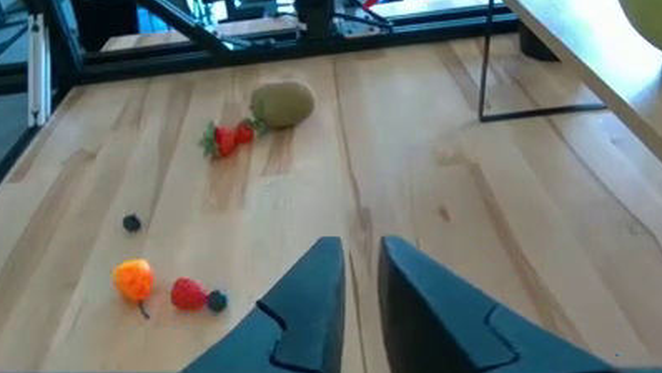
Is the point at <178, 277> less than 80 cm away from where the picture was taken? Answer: Yes
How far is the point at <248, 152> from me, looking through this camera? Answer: Around 57.9 cm
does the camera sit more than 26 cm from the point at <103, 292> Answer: Yes
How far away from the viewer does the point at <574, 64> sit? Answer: Around 35.1 cm
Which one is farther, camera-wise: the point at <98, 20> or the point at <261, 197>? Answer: The point at <98, 20>
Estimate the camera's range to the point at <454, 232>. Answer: Around 44.7 cm
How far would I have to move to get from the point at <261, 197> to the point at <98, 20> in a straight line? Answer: Around 53.6 cm
